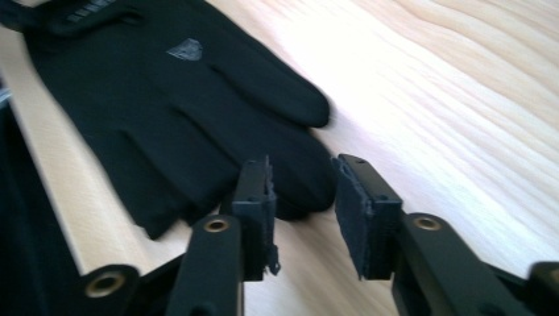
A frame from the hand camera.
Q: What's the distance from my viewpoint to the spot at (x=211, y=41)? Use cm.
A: About 17.9 cm from the camera.
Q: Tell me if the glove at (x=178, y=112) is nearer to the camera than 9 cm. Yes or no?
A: No
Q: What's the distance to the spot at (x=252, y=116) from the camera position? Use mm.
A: 155 mm, roughly.
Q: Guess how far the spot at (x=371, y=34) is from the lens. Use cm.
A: Somewhere near 16.6 cm.
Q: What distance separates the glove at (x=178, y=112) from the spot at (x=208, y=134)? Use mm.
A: Approximately 30 mm.
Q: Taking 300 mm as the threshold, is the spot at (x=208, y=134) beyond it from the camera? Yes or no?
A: No
